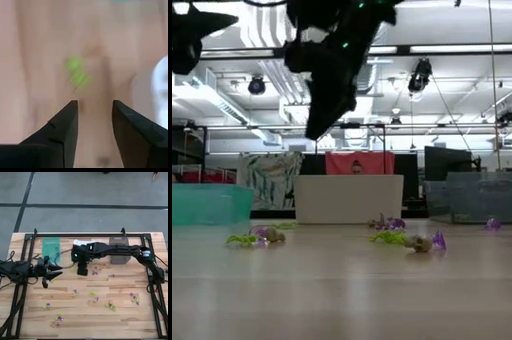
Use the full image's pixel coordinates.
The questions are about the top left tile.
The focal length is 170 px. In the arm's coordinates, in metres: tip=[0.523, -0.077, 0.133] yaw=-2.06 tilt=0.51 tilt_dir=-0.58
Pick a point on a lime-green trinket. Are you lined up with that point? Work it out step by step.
Lime-green trinket: at (77, 72)
Spot straight below the gripper: (85, 107)
Offset right in the image: about -0.012 m
Offset up in the image: about 0.049 m
Image right, in the arm's axes = (cos(yaw), sin(yaw)) = (cos(-2.06), sin(-2.06)) = (-0.470, -0.883)
Image up, in the arm's axes = (-sin(yaw), cos(yaw)) = (0.883, -0.470)
Move = offset right * image right + offset up * image up = -0.012 * (-0.470, -0.883) + 0.049 * (0.883, -0.470) = (0.049, -0.012) m
Goal = tip + move = (0.523, -0.077) + (0.049, -0.012) = (0.572, -0.089) m
Length of the move = sqrt(0.049^2 + (-0.012)^2) = 0.050 m
Lined up (within 0.02 m)? 0.050 >= 0.02, so no
